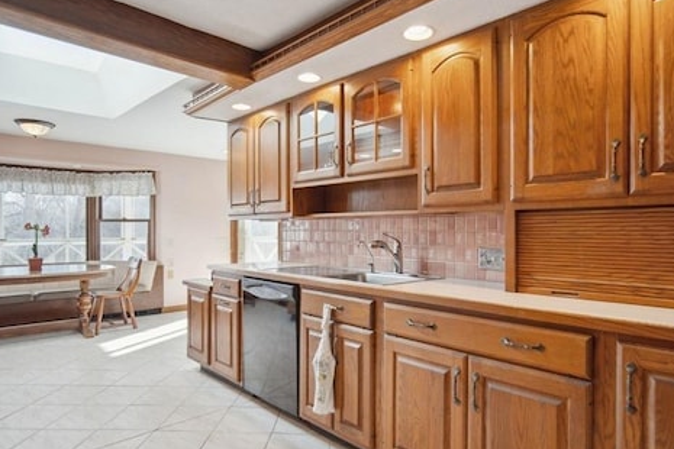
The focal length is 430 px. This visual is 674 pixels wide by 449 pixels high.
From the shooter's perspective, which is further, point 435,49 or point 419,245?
point 419,245

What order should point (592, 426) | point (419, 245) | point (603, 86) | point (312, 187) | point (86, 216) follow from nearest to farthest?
point (592, 426) < point (603, 86) < point (419, 245) < point (312, 187) < point (86, 216)

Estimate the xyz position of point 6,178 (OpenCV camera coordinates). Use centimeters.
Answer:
(-404, -54, 539)

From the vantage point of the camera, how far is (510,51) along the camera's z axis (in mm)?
1894

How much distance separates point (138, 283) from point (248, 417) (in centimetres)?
356

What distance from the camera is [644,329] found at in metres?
1.22

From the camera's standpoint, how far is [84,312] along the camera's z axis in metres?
4.90

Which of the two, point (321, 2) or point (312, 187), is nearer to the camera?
point (321, 2)

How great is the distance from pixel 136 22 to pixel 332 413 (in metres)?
2.28

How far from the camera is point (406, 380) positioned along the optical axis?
1870mm

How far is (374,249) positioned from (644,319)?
5.96ft

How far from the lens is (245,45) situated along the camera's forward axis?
2758 millimetres

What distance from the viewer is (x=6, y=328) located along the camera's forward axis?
16.0 feet

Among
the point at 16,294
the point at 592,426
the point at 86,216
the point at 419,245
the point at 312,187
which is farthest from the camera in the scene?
the point at 86,216

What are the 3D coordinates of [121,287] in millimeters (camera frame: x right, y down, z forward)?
(-2595, 772, 5171)

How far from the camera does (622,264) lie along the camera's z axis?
5.38 ft

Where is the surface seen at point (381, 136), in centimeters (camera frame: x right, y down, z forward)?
(26, -50, 250)

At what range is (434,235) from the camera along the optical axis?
2.57 m

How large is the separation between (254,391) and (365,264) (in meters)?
1.16

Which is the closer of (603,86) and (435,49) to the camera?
(603,86)

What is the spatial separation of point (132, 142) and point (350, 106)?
390 centimetres

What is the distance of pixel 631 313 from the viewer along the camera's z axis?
4.44 ft

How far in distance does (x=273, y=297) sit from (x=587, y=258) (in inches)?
68.0
